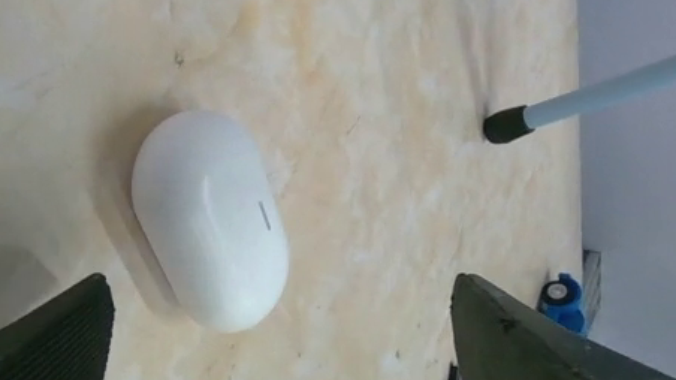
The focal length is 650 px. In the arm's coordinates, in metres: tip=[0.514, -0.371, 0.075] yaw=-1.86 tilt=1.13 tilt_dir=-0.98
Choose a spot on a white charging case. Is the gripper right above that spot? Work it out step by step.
White charging case: pixel (210, 219)
Spot straight below the gripper: (182, 274)
Gap right in the picture ~ 0.001 m
Gap up in the picture ~ 0.015 m
Picture right, in the arm's axes = (cos(yaw), sin(yaw)) = (cos(-1.86), sin(-1.86)) = (-0.285, -0.958)
Picture up, in the arm's axes = (-sin(yaw), cos(yaw)) = (0.958, -0.285)
Move = gap right * picture right + gap up * picture up = 0.001 * (-0.285, -0.958) + 0.015 * (0.958, -0.285) = (0.014, -0.005) m
New position = tip + move = (0.514, -0.371) + (0.014, -0.005) = (0.528, -0.376) m
Distance to move = sqrt(0.014**2 + (-0.005)**2) = 0.015 m
Lined up (within 0.02 m)? 0.015 < 0.02, so yes
